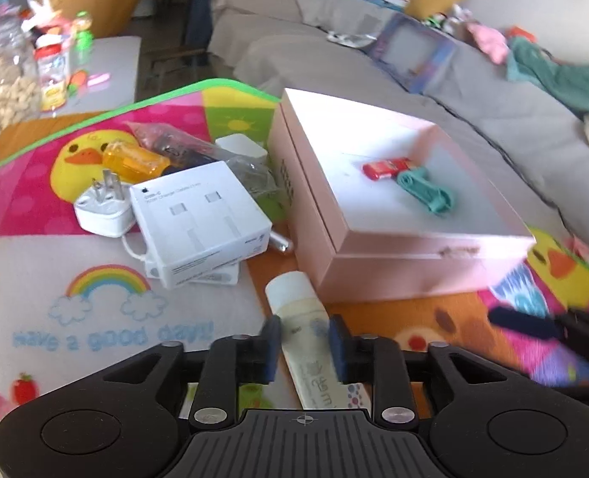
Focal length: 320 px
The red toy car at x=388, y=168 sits 33.9 centimetres from the camera.
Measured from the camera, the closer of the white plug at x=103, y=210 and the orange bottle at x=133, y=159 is the white plug.
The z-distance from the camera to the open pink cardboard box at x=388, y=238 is 17.0 centimetres.
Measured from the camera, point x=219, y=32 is 144.1 centimetres away.
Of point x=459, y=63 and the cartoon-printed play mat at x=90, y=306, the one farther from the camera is point x=459, y=63.
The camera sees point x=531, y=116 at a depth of 71.7 centimetres.
